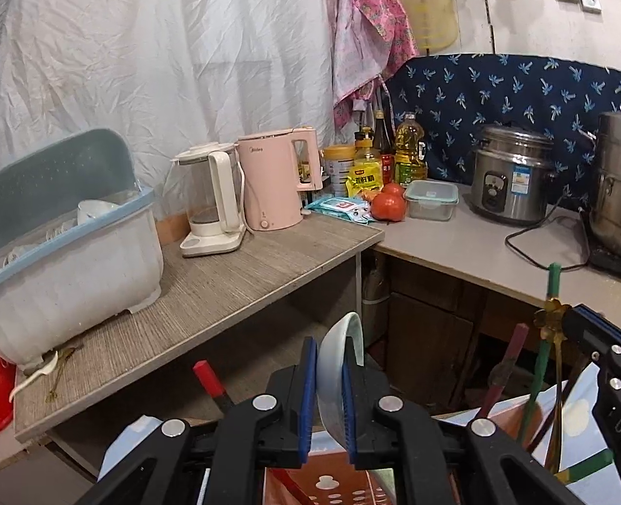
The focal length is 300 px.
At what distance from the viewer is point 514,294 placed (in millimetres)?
455

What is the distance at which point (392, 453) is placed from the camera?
0.06m

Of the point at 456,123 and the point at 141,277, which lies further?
the point at 456,123

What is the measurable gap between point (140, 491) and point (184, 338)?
14.98 inches

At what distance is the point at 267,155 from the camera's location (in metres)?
0.65

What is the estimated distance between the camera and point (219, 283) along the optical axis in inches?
20.58

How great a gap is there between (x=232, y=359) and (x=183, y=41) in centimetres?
85.4

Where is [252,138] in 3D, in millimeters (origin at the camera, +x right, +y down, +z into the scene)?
(-134, -259, 643)

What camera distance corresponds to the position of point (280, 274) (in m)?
0.53

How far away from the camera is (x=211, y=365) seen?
764 millimetres

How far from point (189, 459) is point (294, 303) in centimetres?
94.0

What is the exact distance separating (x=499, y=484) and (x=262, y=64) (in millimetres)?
972

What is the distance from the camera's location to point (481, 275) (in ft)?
1.67

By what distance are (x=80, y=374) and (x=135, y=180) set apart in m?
0.35

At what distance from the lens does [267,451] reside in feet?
0.21

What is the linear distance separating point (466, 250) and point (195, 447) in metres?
0.66

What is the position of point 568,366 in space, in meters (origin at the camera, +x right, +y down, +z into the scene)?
(0.597, 0.259, 0.466)

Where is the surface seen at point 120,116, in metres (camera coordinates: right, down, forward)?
(-0.437, -0.313, 0.535)

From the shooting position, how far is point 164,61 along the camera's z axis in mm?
545

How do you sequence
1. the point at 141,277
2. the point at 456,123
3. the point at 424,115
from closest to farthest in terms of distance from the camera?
the point at 141,277 < the point at 456,123 < the point at 424,115

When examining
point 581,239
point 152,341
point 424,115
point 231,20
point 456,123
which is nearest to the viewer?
point 152,341

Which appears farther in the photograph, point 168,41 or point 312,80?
point 312,80
